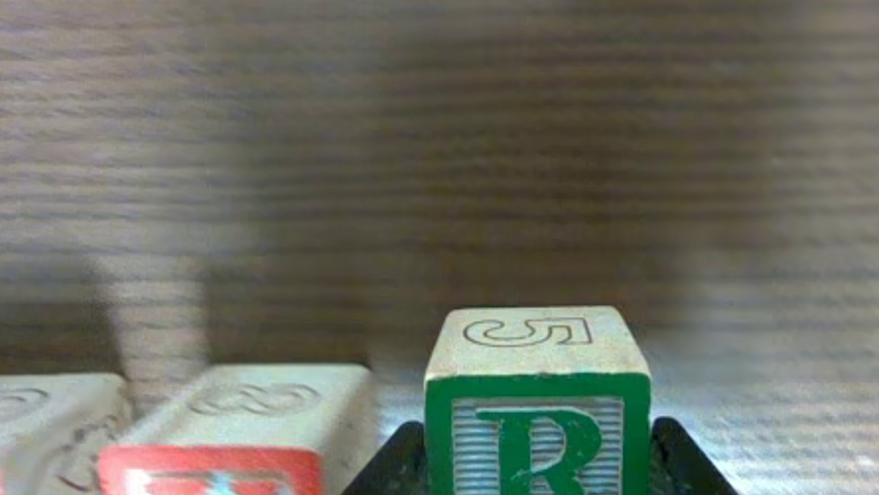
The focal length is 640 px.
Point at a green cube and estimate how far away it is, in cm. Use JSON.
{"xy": [535, 379], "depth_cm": 8.1}
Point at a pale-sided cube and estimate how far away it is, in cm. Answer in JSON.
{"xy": [229, 468], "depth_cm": 8.6}
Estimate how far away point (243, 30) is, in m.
0.11
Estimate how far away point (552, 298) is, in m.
0.11
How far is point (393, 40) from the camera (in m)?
0.11
